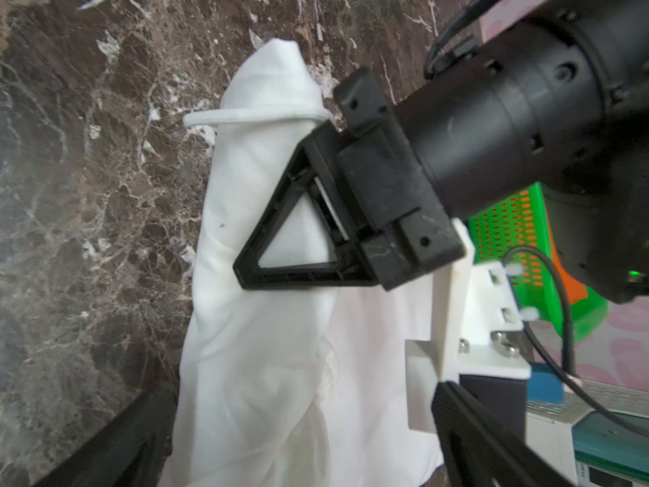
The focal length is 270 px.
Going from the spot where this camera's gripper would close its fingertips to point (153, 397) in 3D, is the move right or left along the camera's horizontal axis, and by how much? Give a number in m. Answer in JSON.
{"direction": "left", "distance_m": 0.045}

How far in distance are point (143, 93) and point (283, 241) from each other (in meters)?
0.14

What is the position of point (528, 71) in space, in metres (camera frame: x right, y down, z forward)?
(0.073, -0.058, 0.105)

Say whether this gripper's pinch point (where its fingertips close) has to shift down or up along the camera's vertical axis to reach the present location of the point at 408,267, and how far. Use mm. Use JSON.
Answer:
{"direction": "up", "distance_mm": 42}

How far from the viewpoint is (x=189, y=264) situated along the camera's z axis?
18.0 cm

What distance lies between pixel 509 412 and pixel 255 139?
0.564 feet

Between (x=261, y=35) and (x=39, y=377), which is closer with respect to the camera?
(x=39, y=377)

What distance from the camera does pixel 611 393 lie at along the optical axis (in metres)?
0.45

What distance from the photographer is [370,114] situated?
9.5 centimetres

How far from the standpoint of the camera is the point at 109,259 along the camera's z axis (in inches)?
6.01

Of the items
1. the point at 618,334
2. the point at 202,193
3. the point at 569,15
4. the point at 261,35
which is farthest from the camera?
the point at 618,334

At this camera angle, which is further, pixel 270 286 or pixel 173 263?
pixel 173 263

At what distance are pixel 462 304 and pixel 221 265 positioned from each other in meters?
0.13

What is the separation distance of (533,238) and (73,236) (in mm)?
434

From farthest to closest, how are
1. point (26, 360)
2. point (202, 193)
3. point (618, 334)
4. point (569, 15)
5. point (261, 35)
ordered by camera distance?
1. point (618, 334)
2. point (261, 35)
3. point (202, 193)
4. point (26, 360)
5. point (569, 15)

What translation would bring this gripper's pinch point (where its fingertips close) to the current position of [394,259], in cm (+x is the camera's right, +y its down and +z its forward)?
(3.5, -4.5, 1.4)

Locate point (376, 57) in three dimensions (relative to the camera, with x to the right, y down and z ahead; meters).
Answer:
(0.063, -0.214, 0.343)

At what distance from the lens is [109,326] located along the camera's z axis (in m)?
0.15

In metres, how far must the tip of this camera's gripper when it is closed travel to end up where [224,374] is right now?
0.08

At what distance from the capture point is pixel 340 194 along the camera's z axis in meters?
0.12

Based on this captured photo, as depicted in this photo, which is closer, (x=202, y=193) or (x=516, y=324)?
(x=516, y=324)

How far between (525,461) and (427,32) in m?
0.52

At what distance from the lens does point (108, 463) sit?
60mm

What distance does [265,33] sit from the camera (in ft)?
0.80

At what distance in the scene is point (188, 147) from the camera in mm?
190

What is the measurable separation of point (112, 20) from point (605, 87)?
0.26 meters

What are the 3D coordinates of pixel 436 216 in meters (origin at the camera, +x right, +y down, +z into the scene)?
(0.038, -0.008, 0.097)
